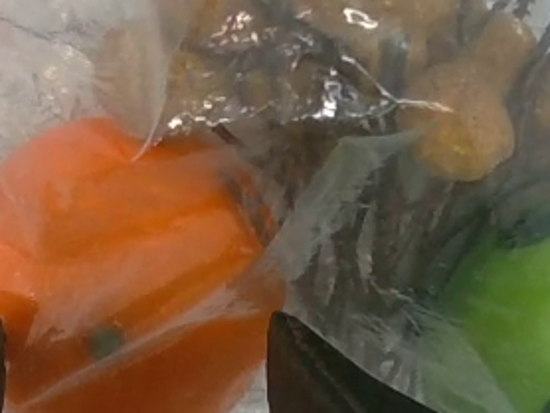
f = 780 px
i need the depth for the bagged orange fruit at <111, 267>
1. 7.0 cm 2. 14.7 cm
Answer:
2.
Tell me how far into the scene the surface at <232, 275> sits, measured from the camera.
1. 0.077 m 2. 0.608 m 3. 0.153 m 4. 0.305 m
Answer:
3.
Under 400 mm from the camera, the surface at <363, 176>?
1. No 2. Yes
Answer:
2.
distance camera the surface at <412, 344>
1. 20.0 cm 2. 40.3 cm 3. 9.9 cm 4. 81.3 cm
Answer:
1.
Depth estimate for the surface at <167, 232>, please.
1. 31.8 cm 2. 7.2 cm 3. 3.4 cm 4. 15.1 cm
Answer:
4.
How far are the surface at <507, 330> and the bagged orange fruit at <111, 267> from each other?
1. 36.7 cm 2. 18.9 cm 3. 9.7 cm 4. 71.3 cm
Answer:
3.
